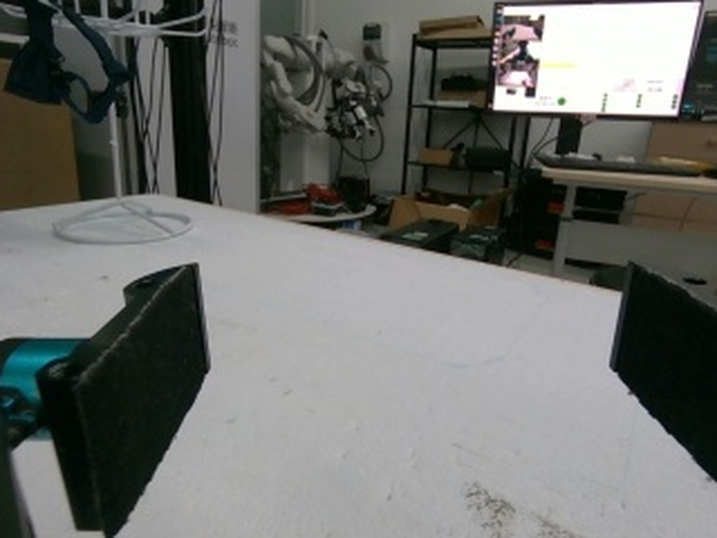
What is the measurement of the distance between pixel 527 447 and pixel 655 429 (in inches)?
2.65

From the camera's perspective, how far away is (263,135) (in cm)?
297.2

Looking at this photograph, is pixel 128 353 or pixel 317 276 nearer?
pixel 128 353

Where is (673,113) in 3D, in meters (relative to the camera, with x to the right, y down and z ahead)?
(0.986, -0.488, 1.513)

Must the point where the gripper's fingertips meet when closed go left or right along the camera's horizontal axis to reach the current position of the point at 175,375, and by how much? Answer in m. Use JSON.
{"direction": "left", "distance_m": 0.040}

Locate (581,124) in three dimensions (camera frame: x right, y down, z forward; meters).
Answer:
(0.772, -0.501, 1.677)

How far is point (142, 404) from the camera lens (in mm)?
72

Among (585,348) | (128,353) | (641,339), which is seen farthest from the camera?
(585,348)

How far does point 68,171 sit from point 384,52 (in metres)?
2.15

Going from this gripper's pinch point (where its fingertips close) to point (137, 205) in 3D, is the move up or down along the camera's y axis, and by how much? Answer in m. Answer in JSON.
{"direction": "up", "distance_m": 0.091}

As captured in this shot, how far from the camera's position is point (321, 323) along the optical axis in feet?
1.06

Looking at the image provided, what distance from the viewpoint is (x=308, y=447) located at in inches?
8.07

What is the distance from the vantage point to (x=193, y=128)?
143.5cm

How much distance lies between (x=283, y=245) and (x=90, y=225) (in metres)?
0.23

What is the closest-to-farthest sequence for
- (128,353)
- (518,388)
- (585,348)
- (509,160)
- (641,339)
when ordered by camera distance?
(128,353)
(641,339)
(518,388)
(585,348)
(509,160)

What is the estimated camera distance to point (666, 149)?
6.977 feet

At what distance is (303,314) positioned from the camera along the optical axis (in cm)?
33.6

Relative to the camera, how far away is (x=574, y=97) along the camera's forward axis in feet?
5.19

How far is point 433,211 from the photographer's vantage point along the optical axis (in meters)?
2.66

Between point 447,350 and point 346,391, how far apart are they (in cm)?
7.7

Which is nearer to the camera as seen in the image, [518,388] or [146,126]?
[518,388]

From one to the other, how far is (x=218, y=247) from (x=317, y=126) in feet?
8.40

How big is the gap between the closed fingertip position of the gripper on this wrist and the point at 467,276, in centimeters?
32.8

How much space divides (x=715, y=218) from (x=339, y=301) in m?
2.34

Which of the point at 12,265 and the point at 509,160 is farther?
the point at 509,160

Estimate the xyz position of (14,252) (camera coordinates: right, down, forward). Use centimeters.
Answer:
(-31.0, -1.5, 43.6)

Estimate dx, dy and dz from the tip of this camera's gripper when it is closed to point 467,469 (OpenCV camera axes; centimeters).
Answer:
(3.5, 7.5, 8.4)
